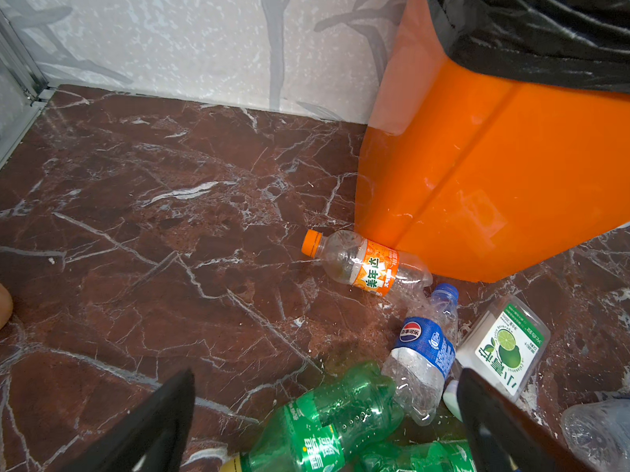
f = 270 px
**which one's closer to the fingertips, the orange-label bottle at [378, 269] or the green bottle at [346, 415]?**
the green bottle

**Going by the photo, to move the blue cap at [443, 287] to where the green bottle at [346, 415] is, would you go right or left?**
left

**The green bottle at [346, 415] won't move. To reach it, does the blue cap at [443, 287] go up or down in the image?**
down

**would the gripper's fingertips end up short of the blue cap at [443, 287] after going 10 centimeters forward?**
yes

